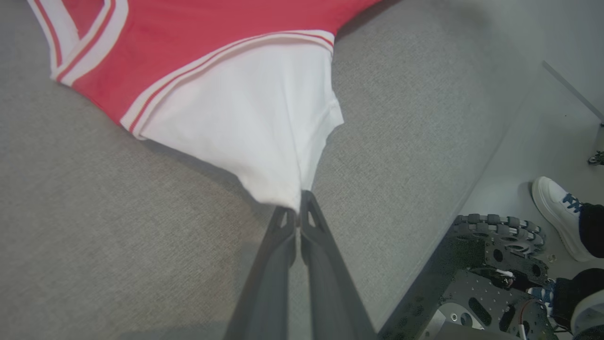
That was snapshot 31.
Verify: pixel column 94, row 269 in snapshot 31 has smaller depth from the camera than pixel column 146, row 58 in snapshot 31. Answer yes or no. Yes
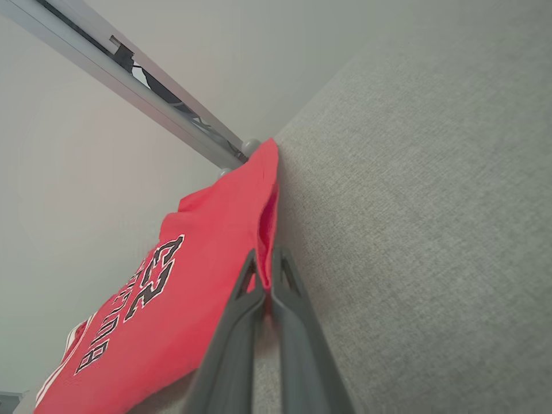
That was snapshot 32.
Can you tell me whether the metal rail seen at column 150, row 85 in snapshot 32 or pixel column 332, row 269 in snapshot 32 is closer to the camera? Pixel column 332, row 269 in snapshot 32
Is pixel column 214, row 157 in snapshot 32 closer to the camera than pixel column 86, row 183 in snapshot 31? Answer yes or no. No
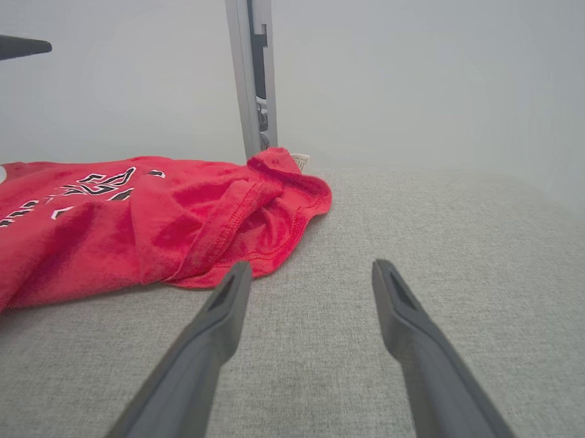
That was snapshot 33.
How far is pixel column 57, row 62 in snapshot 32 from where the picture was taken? 0.39 m
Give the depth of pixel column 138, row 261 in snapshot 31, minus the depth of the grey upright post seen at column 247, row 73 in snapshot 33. -0.44 m
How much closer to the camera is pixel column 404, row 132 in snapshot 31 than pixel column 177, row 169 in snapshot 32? 0.29 m
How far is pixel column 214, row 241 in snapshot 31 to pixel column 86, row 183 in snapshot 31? 0.09 m
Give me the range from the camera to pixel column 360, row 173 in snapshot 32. 0.17 m
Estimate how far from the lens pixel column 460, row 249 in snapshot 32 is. 0.11 m
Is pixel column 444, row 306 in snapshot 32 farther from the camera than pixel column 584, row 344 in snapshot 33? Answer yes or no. No
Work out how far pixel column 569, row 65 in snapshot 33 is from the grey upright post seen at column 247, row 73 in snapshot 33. 0.60 m
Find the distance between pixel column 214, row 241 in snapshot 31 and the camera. 0.15 m
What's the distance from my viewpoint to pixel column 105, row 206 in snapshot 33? 0.19 m
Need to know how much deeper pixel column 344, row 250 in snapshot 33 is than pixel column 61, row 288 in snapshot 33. 0.05 m
